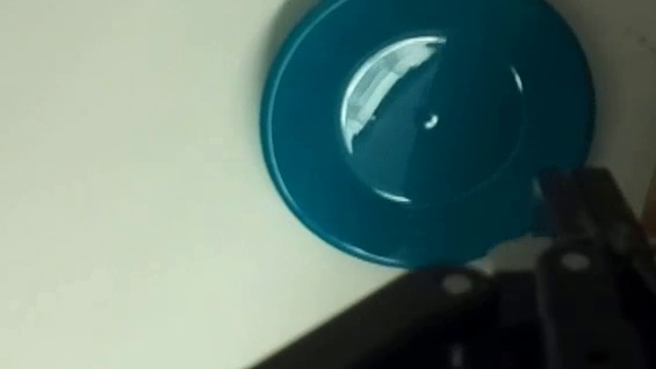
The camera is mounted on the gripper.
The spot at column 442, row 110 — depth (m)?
0.251m.
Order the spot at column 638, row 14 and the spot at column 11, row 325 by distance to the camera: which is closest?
The spot at column 638, row 14.
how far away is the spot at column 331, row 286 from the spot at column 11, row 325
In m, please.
0.107m.
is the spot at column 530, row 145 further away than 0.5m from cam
Nope.
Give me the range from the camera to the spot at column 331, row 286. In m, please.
0.289m.
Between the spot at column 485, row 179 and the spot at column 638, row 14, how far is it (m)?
0.067m.
